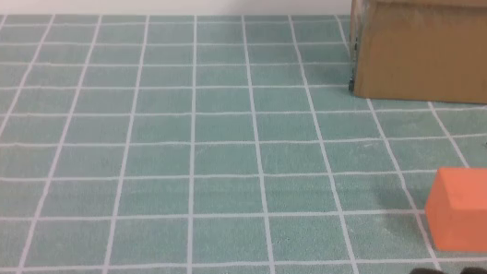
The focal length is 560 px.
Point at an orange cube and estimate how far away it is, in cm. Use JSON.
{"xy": [469, 208], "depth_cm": 31.8}
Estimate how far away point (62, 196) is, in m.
0.379
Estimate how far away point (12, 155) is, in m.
0.413
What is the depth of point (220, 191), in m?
0.383
